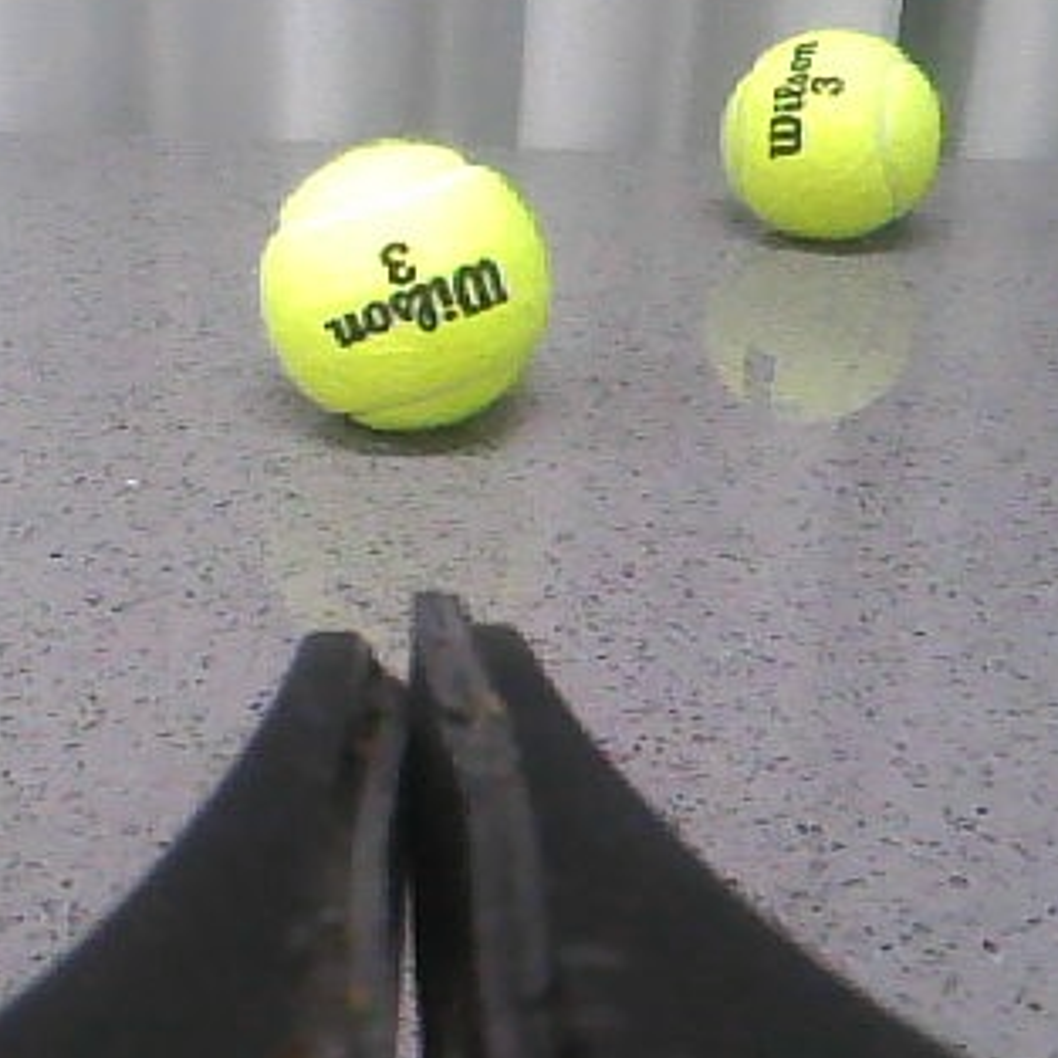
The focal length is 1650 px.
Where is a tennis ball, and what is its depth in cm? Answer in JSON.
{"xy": [403, 258], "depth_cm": 36.4}
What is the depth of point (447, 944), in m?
0.100
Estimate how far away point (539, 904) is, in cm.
8.0
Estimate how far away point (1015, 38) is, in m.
0.652
